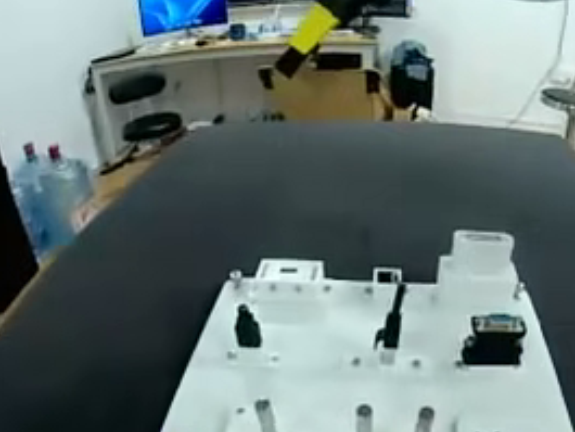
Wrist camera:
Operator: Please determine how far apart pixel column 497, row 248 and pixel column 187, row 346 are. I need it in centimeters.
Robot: 24.1cm.
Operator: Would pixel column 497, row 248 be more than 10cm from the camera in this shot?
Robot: Yes.
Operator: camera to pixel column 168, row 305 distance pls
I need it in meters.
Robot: 0.379m.
